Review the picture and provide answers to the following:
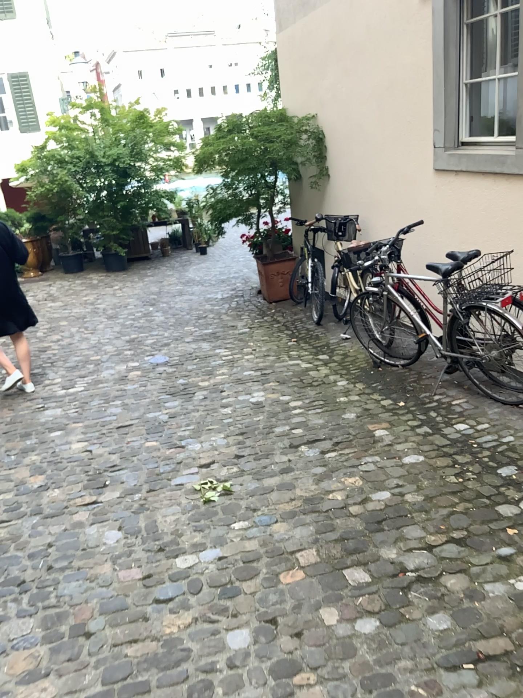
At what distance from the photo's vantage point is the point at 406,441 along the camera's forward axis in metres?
3.36

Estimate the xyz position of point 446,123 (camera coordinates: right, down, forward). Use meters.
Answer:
(1.35, -1.59, 4.24)

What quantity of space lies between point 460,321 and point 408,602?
7.11ft

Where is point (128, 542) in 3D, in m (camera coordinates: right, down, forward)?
(-0.60, 0.91, 2.63)

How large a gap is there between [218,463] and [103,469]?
2.18 feet

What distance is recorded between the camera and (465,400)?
12.5 feet

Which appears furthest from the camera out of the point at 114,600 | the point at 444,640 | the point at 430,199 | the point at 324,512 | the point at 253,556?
the point at 430,199

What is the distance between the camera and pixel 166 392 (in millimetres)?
4566

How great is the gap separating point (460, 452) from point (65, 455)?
2326mm

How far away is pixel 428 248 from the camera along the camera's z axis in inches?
190

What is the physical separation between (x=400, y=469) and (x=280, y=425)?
37.4 inches

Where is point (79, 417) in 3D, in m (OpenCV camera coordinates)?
(-1.31, 0.55, 4.22)

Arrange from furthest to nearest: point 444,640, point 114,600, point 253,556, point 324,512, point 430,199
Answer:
point 430,199 → point 324,512 → point 253,556 → point 114,600 → point 444,640

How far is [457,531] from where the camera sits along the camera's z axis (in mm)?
2479

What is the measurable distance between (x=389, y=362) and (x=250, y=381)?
111cm

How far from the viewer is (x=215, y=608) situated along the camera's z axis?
2.16 m

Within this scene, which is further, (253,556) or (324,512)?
(324,512)

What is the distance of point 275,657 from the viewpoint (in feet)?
6.24

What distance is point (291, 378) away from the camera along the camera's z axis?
4609 mm

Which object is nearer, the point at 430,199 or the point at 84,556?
the point at 84,556

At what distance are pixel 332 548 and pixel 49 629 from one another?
3.72 feet

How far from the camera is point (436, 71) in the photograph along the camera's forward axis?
4.27 m
